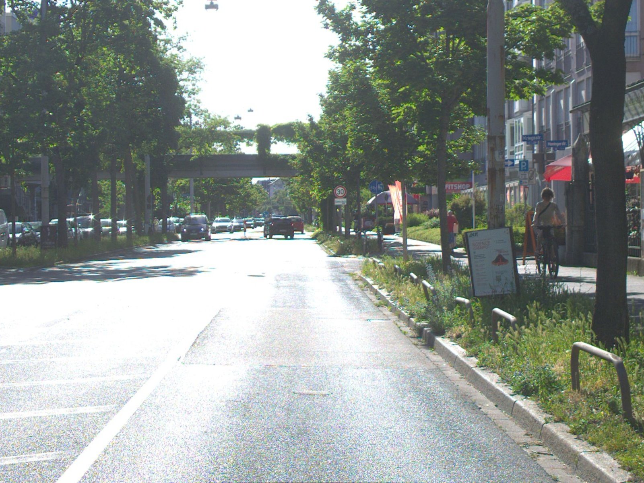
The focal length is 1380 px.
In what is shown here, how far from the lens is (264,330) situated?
1909 cm

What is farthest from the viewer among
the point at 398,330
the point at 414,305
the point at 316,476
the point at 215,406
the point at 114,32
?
the point at 114,32

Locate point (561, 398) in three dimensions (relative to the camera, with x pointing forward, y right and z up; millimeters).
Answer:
(10928, 1895, -1231)

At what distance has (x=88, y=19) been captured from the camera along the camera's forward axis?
5436 cm

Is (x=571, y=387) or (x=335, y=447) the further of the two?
(x=571, y=387)

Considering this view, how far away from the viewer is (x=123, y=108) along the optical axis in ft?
221

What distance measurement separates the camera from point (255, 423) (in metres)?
10.5

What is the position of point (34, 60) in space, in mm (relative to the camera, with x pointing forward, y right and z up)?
(50948, -10675, 6676)

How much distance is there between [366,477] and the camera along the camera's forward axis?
8403 mm

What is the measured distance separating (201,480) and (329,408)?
11.6 ft

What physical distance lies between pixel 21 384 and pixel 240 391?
1996 millimetres

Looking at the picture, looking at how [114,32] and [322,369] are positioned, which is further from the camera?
[114,32]

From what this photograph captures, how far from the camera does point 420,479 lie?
8334 millimetres

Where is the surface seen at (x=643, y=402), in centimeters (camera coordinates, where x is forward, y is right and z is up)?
(922, 214, -107)

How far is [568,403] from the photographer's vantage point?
1034 centimetres

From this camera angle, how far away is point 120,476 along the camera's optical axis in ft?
27.1

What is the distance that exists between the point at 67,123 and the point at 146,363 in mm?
35360

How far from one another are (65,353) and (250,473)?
7.46m

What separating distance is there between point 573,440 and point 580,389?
1.80 metres

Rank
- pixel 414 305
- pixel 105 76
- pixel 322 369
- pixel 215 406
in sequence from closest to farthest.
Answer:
pixel 215 406
pixel 322 369
pixel 414 305
pixel 105 76

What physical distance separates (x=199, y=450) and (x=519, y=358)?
481cm

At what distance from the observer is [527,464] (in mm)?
8791

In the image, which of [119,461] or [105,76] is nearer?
[119,461]
